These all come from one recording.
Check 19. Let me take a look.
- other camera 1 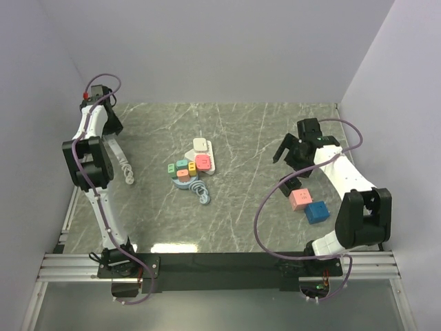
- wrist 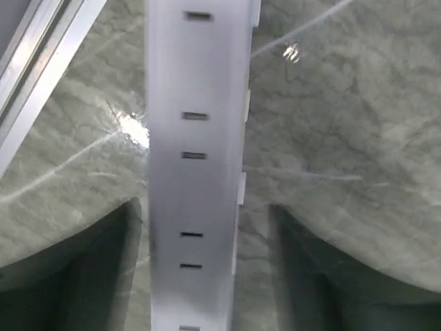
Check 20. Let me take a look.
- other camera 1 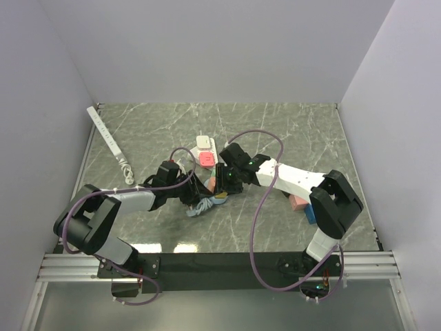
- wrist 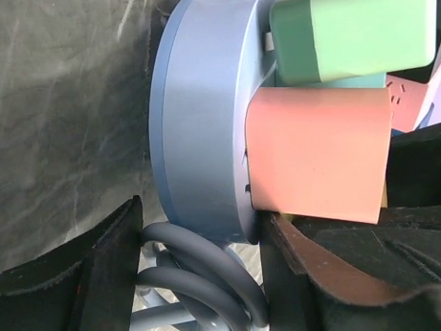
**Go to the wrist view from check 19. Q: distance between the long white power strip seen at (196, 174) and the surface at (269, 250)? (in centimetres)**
The straight-line distance between the long white power strip seen at (196, 174) and the surface at (269, 250) is 11.2 centimetres.

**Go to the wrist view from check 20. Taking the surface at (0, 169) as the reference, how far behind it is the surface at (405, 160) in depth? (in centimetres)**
From the camera, the surface at (405, 160) is more distant than the surface at (0, 169) by 5.2 centimetres.

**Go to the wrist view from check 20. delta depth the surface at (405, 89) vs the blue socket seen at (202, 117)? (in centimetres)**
Relative to the blue socket seen at (202, 117), the surface at (405, 89) is further back by 25.7 centimetres.

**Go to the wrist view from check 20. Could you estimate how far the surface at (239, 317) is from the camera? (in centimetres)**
Measured from the camera, the surface at (239, 317) is 12.5 centimetres away.

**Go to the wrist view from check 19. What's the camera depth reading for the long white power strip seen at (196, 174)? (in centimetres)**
The distance from the camera to the long white power strip seen at (196, 174) is 12.5 centimetres.

